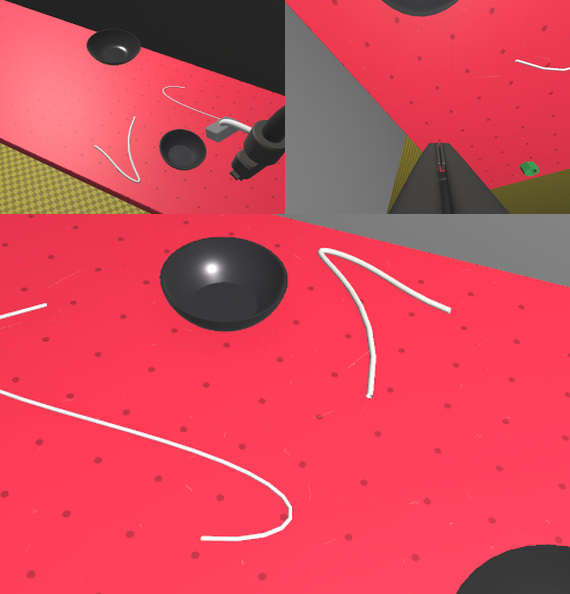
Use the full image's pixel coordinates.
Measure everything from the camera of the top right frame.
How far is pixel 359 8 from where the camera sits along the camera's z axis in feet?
0.49

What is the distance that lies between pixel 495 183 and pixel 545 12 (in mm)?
394

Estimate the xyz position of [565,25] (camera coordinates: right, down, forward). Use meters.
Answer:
(0.181, -0.107, 0.152)

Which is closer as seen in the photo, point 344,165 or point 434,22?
point 434,22

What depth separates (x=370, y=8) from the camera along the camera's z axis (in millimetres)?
150

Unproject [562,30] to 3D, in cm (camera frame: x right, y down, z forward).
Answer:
(18.0, -10.2, 15.6)

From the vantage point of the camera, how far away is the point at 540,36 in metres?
0.16

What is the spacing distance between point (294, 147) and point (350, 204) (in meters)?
0.25

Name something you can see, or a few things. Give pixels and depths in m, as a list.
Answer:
- nut (529, 166): 0.276 m

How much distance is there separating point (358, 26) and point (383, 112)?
671 millimetres

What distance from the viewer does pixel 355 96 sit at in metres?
0.63

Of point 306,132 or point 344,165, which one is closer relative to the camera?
point 306,132

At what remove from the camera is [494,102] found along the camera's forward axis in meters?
0.21

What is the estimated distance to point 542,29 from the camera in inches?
6.11

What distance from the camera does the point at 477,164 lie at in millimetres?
297

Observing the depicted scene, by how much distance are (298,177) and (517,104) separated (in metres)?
0.56

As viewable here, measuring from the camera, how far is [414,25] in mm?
157

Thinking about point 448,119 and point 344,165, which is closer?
point 448,119
